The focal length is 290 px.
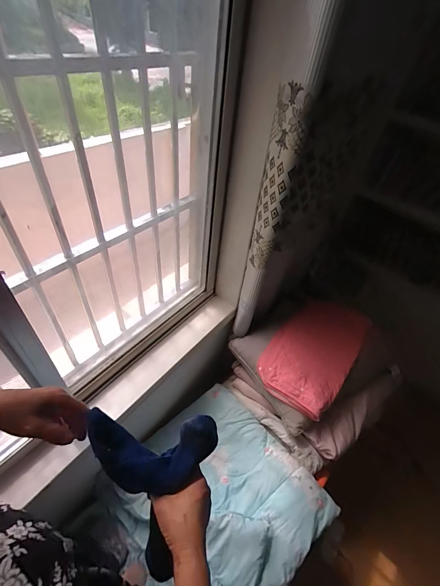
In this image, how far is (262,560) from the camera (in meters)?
0.870

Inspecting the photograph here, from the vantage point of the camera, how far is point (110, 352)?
3.400 feet

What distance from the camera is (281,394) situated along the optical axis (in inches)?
44.35

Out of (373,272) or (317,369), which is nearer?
(317,369)

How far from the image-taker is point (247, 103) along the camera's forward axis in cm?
79.9

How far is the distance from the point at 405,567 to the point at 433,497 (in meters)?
0.347

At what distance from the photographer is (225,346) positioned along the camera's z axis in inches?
57.09

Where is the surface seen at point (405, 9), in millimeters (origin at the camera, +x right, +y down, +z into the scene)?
(524, -803, 810)

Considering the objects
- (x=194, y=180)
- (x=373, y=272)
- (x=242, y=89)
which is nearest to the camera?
(x=242, y=89)

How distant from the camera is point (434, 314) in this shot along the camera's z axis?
1751mm

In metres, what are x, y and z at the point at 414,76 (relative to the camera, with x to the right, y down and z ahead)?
(0.788, -0.877, 1.162)

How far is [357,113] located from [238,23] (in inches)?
18.73

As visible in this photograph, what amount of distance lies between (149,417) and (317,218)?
1.044 meters

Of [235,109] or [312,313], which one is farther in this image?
[312,313]

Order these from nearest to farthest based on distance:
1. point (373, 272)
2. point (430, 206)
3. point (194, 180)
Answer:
point (194, 180) < point (430, 206) < point (373, 272)

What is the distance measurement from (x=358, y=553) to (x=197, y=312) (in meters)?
1.419

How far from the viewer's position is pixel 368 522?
1.485 m

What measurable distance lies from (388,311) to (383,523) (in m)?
1.156

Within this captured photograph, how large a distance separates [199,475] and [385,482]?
1.719m

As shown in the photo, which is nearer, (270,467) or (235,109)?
(235,109)

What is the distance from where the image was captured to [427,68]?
3.701ft

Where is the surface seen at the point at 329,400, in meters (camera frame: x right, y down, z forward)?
(0.409, 0.405, 1.075)

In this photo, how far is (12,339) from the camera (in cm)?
61.5
